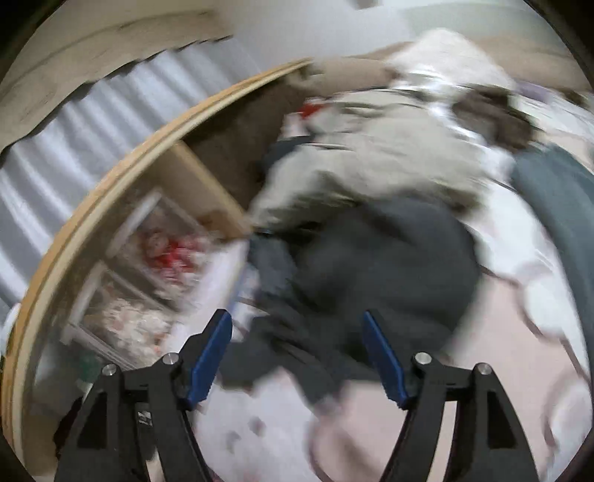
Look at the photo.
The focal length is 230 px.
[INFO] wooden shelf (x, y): 122,178
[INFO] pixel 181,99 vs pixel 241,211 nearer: pixel 241,211
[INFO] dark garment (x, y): 371,267
